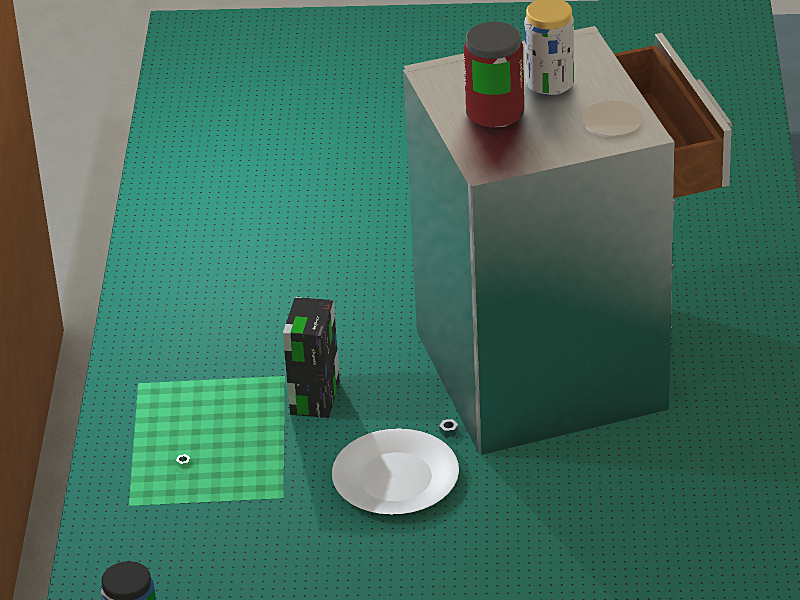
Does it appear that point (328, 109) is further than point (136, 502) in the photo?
Yes

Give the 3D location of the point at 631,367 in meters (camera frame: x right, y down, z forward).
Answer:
(0.359, 0.105, 4.295)

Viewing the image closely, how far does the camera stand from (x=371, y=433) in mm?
4336

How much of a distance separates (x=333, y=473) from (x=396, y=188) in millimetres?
764

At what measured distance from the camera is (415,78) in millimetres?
4212

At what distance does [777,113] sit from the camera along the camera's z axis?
499.5 cm

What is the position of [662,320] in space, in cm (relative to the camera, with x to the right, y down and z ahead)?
(40.3, 3.1, 425.6)

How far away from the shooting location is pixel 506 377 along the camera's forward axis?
166.50 inches

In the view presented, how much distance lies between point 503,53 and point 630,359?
1.841ft

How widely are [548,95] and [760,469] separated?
0.663m

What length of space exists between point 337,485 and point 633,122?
2.358 feet

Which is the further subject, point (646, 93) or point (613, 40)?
point (613, 40)

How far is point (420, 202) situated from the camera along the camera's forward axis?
14.166ft

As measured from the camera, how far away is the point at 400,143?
16.317 ft

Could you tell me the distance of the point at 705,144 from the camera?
161.83 inches

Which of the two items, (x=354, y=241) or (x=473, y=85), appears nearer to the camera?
(x=473, y=85)

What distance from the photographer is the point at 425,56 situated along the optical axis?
5190 millimetres

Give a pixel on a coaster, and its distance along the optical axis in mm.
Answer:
(612,119), 4097 mm
